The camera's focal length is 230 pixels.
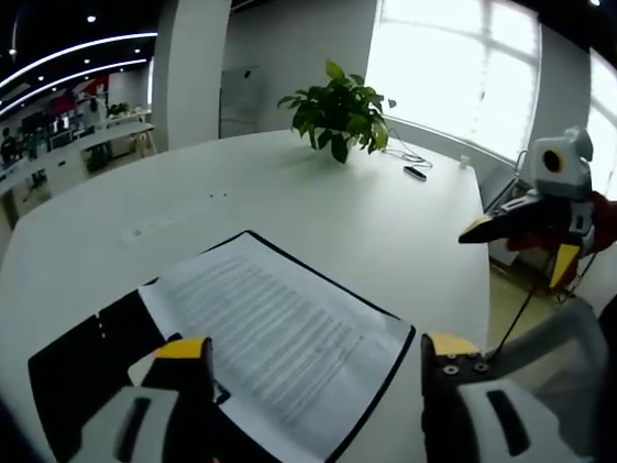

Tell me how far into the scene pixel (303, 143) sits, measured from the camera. 108cm
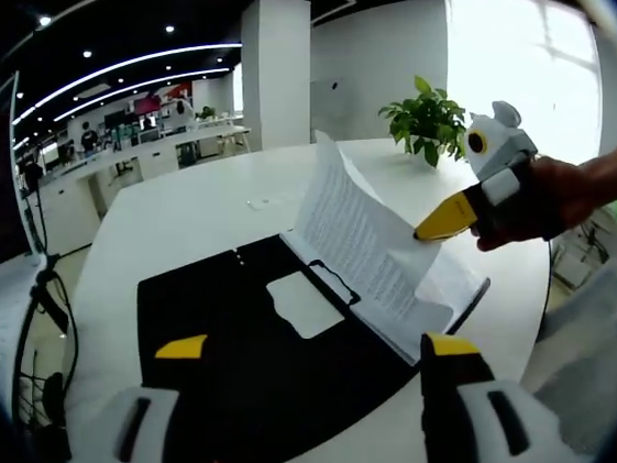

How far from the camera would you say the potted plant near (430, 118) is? 73cm
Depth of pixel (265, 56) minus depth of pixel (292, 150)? 110cm
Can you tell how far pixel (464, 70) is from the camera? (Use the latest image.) 154cm
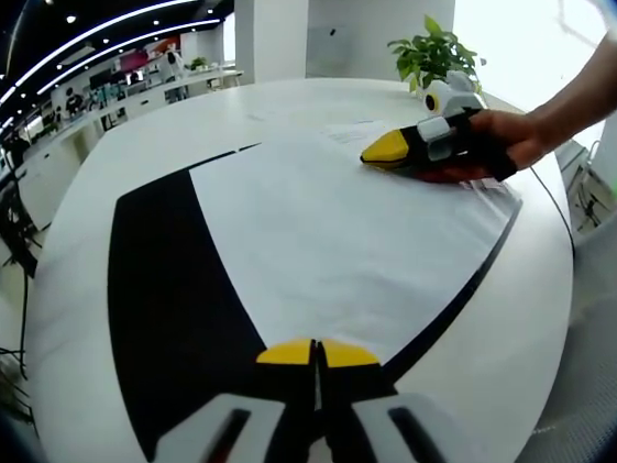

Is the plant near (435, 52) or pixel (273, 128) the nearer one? pixel (273, 128)
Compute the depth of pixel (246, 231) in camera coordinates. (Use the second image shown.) 44cm
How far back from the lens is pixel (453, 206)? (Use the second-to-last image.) 14cm
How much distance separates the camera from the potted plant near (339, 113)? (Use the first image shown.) 69cm
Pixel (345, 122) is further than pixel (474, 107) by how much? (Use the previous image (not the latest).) 141cm
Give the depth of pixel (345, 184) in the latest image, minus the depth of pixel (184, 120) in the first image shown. -198cm
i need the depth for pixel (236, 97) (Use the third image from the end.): 285cm
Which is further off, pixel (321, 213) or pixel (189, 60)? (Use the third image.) pixel (189, 60)
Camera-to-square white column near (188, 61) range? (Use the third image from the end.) 182cm
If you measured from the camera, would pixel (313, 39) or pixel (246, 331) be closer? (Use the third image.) pixel (246, 331)
